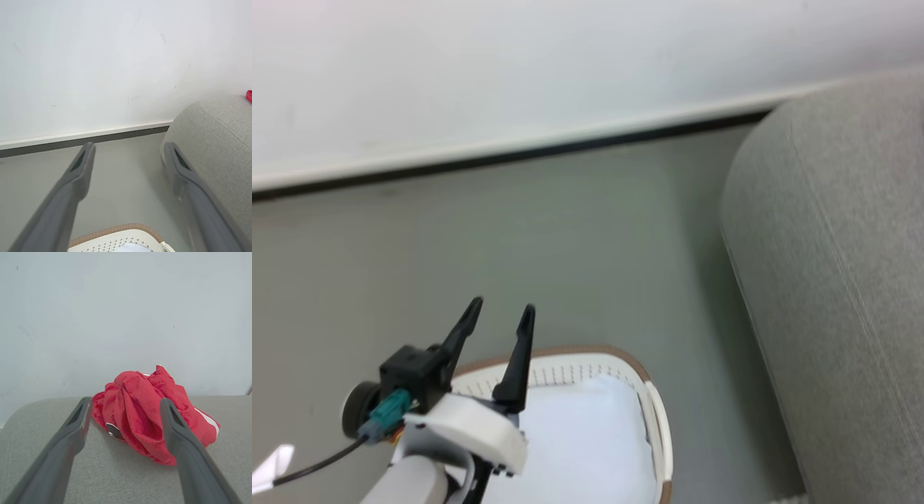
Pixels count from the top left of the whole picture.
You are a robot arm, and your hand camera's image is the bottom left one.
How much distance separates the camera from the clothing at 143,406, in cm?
Depth: 23.4 centimetres.

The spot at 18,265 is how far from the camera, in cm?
Estimated at 45.2 centimetres.

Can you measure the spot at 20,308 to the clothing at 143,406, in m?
Around 0.475 metres, point to point.

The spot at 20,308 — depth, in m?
Approximately 0.492 metres.

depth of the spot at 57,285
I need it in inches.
The depth is 19.8 inches.

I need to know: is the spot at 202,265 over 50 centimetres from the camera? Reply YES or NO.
YES

